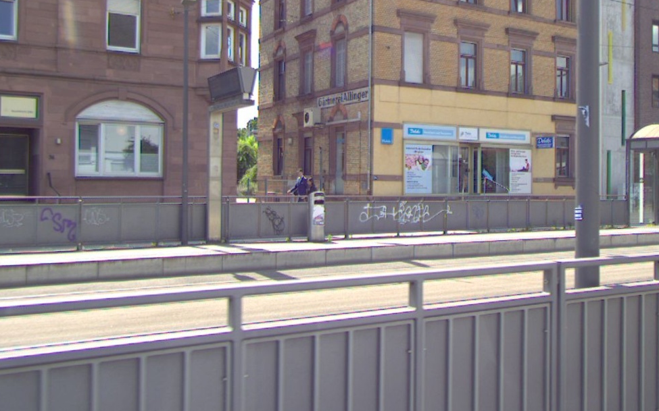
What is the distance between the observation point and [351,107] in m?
28.3

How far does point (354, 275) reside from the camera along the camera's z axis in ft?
32.2

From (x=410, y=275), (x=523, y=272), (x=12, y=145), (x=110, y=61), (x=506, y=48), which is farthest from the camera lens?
(x=506, y=48)

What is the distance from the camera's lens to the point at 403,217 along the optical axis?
634 inches

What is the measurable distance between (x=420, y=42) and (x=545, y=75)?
747 cm

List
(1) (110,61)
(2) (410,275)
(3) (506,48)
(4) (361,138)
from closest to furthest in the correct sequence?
(2) (410,275), (1) (110,61), (4) (361,138), (3) (506,48)

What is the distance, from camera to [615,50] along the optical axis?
3415 cm

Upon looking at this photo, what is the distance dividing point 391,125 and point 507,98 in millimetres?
6666

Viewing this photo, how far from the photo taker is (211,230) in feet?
42.5

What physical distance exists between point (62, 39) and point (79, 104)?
2.01m

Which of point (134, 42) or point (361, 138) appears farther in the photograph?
point (361, 138)

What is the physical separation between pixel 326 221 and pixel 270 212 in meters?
1.40

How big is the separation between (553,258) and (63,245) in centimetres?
844

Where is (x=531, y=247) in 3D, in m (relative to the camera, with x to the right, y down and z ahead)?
(4.32, 0.86, 14.09)

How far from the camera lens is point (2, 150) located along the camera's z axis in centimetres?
2339

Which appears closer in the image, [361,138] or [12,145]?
[12,145]

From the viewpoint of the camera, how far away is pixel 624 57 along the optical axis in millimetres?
34579

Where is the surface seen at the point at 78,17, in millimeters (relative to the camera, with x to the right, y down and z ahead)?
(-8015, -5796, 21383)

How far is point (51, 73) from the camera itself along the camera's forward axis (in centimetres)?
2111

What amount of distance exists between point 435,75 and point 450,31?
2097 millimetres

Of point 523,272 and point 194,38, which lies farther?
point 194,38

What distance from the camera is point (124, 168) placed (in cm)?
2252

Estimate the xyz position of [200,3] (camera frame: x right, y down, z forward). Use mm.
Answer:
(-4527, -6832, 23266)
